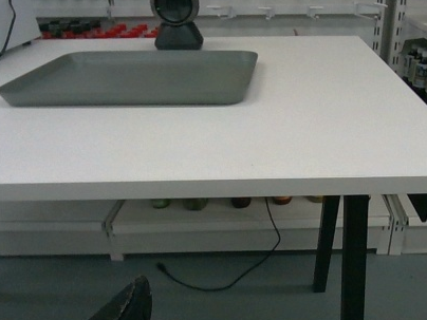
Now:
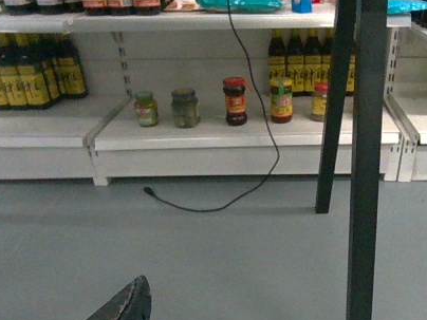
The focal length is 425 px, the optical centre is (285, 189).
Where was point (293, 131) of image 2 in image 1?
[293, 215]
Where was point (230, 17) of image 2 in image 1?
hidden
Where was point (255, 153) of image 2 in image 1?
[258, 235]
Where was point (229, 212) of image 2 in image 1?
[235, 291]
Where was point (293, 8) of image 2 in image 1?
hidden
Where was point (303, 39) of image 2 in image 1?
hidden
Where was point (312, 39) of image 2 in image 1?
hidden
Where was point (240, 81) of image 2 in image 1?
hidden
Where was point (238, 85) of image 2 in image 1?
hidden
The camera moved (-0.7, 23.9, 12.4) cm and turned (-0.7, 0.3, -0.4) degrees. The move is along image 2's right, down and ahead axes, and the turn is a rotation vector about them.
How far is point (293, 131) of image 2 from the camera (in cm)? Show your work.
Same point in image 1: (293, 215)
Lens distortion: small
Without the rotation = (293, 215) rotated by (0.7, -0.3, 0.4) degrees = (291, 210)
Parallax in y = 210 − 131 = 79 px
Pixels from centre = 210 − 189 = 21 px
Depth = (focal length × move down − pixels from centre × move ahead) / parallax = (425 × 23.9 − 21 × 12.4) / 79 = (10157.5 − 260.4) / 79 = 9897.1 / 79 = 125.3 cm
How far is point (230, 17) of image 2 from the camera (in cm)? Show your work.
Same point in image 1: hidden, so can't triangulate
Depth ≈ 108.6 cm
